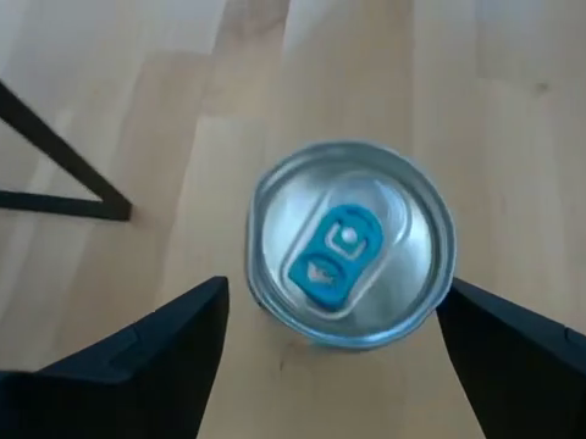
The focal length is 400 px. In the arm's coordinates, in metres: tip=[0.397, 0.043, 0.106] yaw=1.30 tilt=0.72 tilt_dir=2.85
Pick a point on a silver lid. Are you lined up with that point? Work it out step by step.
Silver lid: pixel (347, 172)
Going straight down, the gripper lands at: (331, 292)
Error right in the image ≈ 0.002 m
Error up in the image ≈ 0.026 m
Image right, in the arm's axes = (cos(yaw), sin(yaw)) = (cos(1.30), sin(1.30)) = (0.267, 0.964)
Image up, in the arm's axes = (-sin(yaw), cos(yaw)) = (-0.964, 0.267)
Move = error right × image right + error up × image up = 0.002 × (0.267, 0.964) + 0.026 × (-0.964, 0.267) = (-0.025, 0.009) m
Goal = tip + move = (0.397, 0.043) + (-0.025, 0.009) = (0.372, 0.052) m
Length of the move = √((-0.025)² + 0.009²) = 0.027 m
Lined up (within 0.02 m)? 0.027 ≥ 0.02, so no
